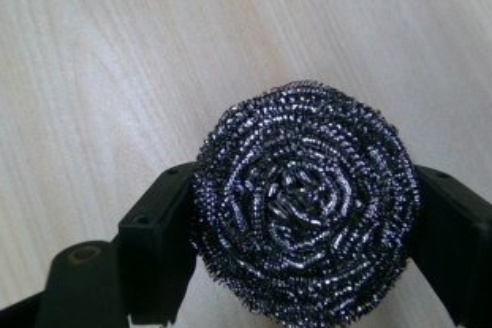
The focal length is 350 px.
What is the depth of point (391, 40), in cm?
12.5
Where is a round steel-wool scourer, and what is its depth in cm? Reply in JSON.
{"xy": [304, 181], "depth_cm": 7.8}
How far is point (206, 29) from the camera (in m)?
0.129
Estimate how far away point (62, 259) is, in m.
0.065
